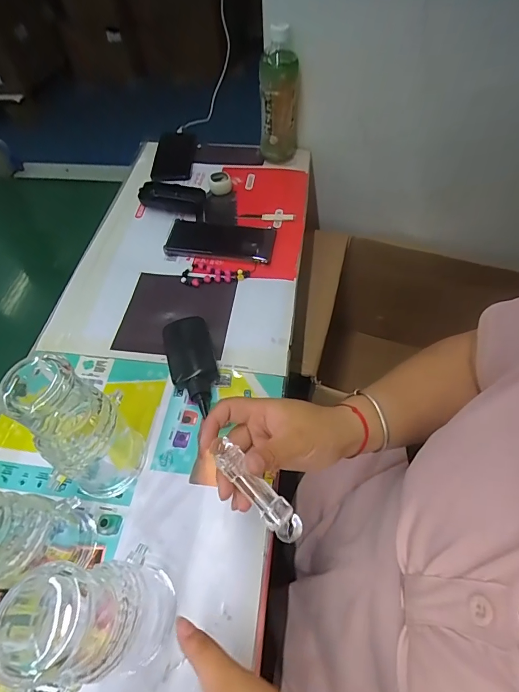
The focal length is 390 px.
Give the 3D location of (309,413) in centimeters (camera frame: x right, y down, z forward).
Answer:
(4.4, 6.0, 34.2)

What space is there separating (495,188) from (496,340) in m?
0.580

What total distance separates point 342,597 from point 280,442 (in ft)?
0.634

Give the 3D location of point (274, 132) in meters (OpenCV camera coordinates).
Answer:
(0.027, -0.379, 0.690)

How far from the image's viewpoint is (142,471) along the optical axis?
416 mm

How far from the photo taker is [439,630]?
23.5 cm

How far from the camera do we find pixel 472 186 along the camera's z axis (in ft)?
2.511

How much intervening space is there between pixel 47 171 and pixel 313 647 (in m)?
0.984

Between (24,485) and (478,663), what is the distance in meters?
0.419

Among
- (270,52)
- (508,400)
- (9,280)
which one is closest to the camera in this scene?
(508,400)

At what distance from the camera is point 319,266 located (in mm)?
865

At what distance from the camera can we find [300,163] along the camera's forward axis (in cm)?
72.2

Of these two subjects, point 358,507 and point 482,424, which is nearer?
point 482,424

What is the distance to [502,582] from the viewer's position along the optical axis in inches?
8.57

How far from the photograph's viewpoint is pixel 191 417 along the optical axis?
453 millimetres

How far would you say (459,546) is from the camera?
24.4 cm

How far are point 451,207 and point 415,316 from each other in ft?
0.816

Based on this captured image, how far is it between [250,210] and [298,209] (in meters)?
0.081

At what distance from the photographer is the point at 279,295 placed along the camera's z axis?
1.834 feet

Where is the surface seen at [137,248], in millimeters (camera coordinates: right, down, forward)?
(-190, -151, 603)

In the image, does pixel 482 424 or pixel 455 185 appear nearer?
pixel 482 424

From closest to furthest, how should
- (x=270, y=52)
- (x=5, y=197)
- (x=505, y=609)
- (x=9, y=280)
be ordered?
(x=505, y=609) → (x=270, y=52) → (x=5, y=197) → (x=9, y=280)

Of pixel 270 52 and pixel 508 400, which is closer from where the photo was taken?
pixel 508 400
